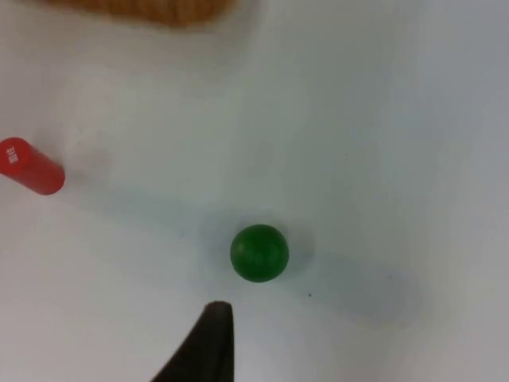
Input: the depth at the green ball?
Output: around 34.9 centimetres
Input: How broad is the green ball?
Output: around 4.4 centimetres
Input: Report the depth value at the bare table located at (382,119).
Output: around 41.4 centimetres
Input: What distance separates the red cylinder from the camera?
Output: around 35.8 centimetres
